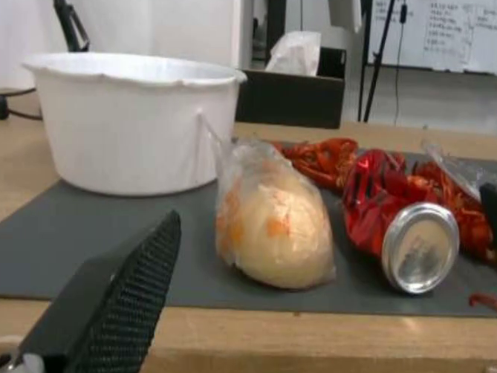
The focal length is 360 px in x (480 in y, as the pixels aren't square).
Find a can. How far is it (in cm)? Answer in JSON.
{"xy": [402, 234], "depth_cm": 22.9}
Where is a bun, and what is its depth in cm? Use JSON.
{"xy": [275, 226], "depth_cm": 22.6}
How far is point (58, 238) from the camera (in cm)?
27.0
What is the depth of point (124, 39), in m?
0.749
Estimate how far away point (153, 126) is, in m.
0.326
